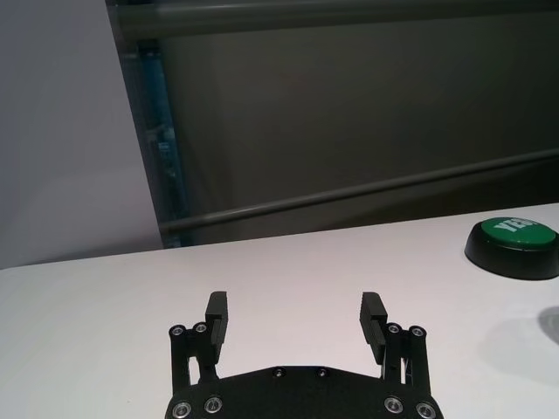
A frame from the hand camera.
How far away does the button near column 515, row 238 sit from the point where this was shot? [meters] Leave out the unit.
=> 0.329
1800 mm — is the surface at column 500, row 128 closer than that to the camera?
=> Yep
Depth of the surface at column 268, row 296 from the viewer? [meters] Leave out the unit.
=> 0.341
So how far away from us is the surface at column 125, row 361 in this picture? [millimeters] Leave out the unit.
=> 275
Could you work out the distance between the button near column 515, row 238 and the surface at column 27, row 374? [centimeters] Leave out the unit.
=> 44.8
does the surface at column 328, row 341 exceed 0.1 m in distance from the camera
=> Yep
